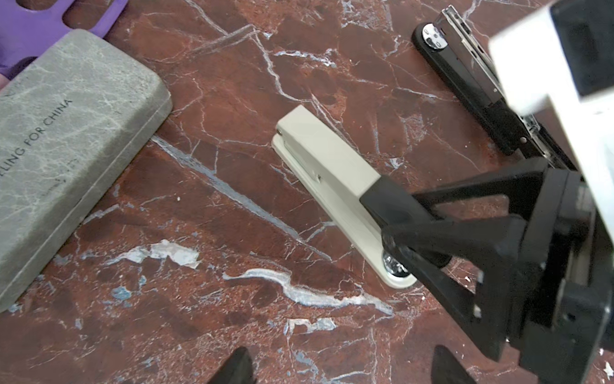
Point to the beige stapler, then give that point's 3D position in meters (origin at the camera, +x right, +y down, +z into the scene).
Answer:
(326, 160), at (0.014, -0.019, 0.204)

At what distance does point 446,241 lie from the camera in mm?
138

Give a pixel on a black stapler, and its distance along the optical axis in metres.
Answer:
(458, 75), 0.294 metres

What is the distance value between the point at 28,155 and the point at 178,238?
0.296ft

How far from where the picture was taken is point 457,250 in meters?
0.132

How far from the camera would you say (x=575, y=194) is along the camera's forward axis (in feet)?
0.402

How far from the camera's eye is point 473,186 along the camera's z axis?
6.65 inches

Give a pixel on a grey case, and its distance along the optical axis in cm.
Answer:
[24, 165], 19.1 cm

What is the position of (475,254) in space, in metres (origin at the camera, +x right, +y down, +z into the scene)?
(0.073, 0.025, 0.124)

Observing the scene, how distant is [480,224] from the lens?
0.131 m

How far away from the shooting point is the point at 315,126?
0.217 m

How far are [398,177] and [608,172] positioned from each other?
172mm

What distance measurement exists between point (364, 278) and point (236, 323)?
0.096 metres

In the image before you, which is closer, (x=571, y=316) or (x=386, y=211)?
(x=571, y=316)

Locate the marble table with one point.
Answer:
[189,344]

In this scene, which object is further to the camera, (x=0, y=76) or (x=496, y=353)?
(x=0, y=76)

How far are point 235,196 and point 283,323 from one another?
0.093 meters

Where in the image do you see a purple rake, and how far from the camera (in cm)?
[29,29], 24.1 cm

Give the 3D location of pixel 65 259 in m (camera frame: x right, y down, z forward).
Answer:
(-0.151, 0.040, 0.212)

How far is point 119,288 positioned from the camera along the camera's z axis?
21.2 centimetres

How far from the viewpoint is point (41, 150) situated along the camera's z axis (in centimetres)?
19.4

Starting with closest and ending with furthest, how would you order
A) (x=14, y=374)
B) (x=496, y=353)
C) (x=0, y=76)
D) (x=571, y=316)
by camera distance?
(x=571, y=316) → (x=496, y=353) → (x=14, y=374) → (x=0, y=76)
